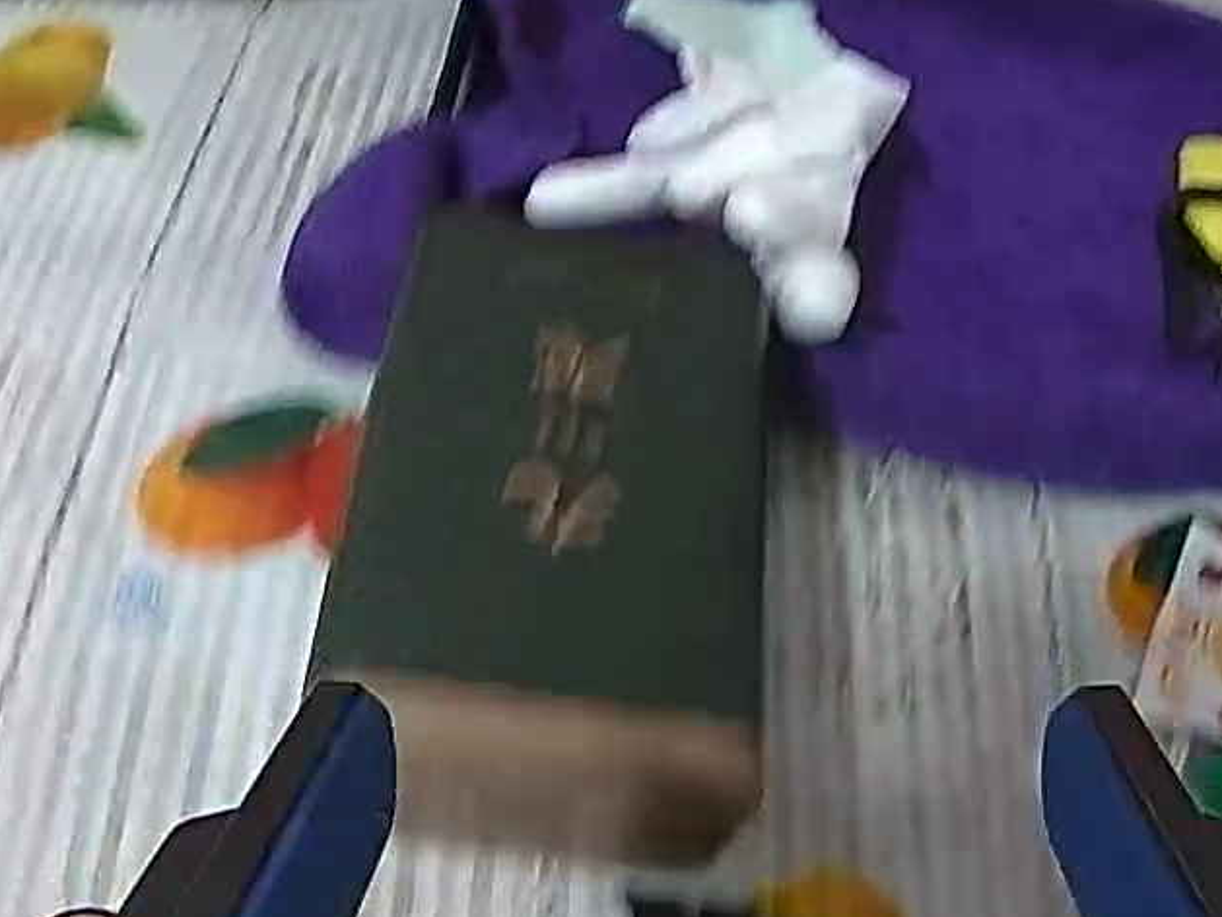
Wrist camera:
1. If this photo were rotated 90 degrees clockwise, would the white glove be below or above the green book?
below
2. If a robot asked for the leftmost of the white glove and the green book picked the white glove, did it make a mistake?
yes
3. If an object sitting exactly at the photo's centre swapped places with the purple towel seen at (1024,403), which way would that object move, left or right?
right
